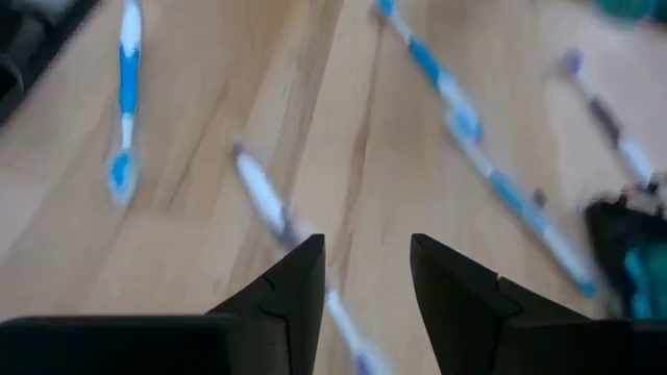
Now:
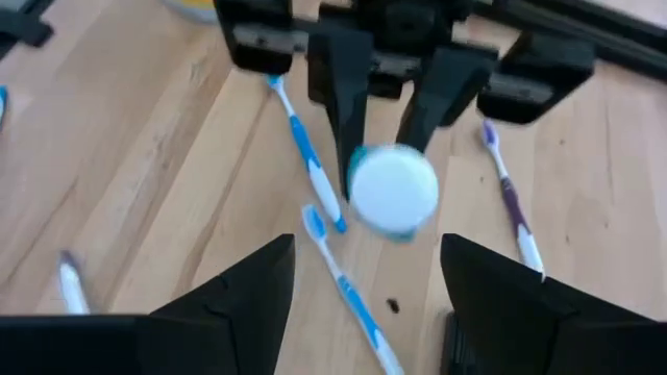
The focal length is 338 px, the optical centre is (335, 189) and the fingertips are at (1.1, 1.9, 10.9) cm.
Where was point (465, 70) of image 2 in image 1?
out of view
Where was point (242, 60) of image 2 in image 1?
out of view
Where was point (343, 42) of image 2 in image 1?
out of view
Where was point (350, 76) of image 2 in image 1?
out of view
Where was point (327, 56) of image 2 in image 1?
out of view
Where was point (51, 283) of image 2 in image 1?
[228, 175]
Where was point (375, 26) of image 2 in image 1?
out of view
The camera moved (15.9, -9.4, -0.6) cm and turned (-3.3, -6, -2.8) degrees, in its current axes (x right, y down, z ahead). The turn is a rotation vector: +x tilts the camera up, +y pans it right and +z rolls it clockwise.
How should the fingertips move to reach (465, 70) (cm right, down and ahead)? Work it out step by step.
Same point in image 1: out of view, so can't triangulate
Depth ~ 15.3 cm
Right of the camera = (x - centre x) * depth / focal length = (465 - 335) * 15.3 / 338 = 5.9 cm
Down from the camera = (y - centre y) * depth / focal length = (70 - 189) * 15.3 / 338 = -5.4 cm
From the fingertips = (right, down, depth) - fingertips = (5.9, -5.4, 15.3) - (1.1, 1.9, 10.9) = (4.8, -7.3, 4.4) cm
Between the fingers? no
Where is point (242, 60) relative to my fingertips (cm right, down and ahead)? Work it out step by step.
Same point in image 1: out of view, so can't triangulate
Depth ~ 19.7 cm
Right of the camera = (x - centre x) * depth / focal length = (242 - 335) * 19.7 / 338 = -5.4 cm
Down from the camera = (y - centre y) * depth / focal length = (60 - 189) * 19.7 / 338 = -7.5 cm
From the fingertips = (right, down, depth) - fingertips = (-5.4, -7.5, 19.7) - (1.1, 1.9, 10.9) = (-6.5, -9.4, 8.8) cm
Between the fingers? no
